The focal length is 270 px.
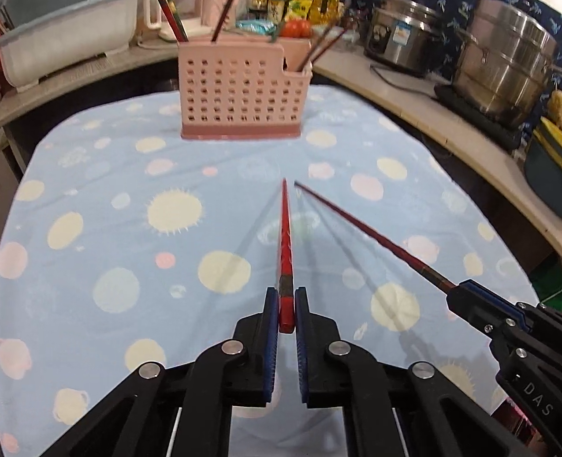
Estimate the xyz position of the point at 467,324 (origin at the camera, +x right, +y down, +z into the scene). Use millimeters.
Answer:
(201, 106, 230)

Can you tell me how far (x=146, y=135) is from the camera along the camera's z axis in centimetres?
37.2

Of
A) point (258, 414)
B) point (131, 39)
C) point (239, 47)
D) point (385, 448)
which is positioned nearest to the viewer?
point (385, 448)

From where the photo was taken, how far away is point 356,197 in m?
0.334

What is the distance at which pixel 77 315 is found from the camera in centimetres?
18.7

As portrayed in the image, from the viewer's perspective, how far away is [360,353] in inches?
2.94

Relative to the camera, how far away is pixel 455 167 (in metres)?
0.484

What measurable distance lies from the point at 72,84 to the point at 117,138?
0.840ft

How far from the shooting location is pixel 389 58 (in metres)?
0.714

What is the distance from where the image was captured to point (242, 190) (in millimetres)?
316

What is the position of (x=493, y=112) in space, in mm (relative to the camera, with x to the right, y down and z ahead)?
(554, -303, 500)

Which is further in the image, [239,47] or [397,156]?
[397,156]

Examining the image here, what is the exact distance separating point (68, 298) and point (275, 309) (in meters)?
0.222

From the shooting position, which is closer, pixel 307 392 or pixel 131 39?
pixel 307 392

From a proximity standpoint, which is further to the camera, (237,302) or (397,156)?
(397,156)

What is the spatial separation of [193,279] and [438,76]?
3.956 ft

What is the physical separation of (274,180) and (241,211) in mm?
68

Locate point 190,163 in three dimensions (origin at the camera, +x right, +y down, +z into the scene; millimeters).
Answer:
(-120, -85, 337)

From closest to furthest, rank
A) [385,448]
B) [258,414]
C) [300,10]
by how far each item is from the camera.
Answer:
[385,448], [258,414], [300,10]

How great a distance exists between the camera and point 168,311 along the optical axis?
210 mm

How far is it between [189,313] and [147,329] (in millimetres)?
40

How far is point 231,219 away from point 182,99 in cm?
19.7

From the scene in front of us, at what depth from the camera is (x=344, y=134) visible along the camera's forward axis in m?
0.438
